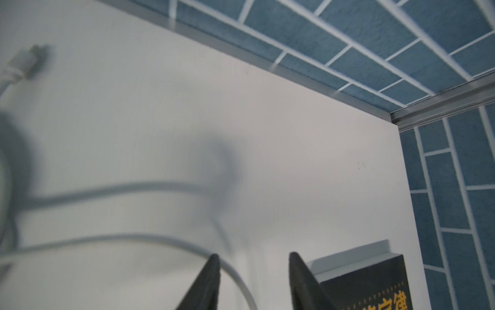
Seen from the gripper's frame, the fingertips reach the black gold-lettered book by moving 127 mm right, 113 mm down and 52 mm forward.
